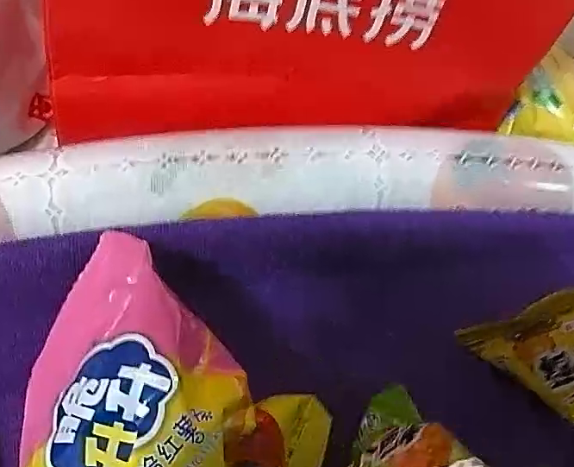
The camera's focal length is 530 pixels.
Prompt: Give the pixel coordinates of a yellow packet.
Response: 567,354

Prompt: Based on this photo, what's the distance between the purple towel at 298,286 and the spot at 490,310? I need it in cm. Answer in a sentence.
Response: Measured point to point, the purple towel at 298,286 and the spot at 490,310 are 8.7 centimeters apart.

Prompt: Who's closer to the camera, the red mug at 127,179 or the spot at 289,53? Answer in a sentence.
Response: I can't see the red mug here.

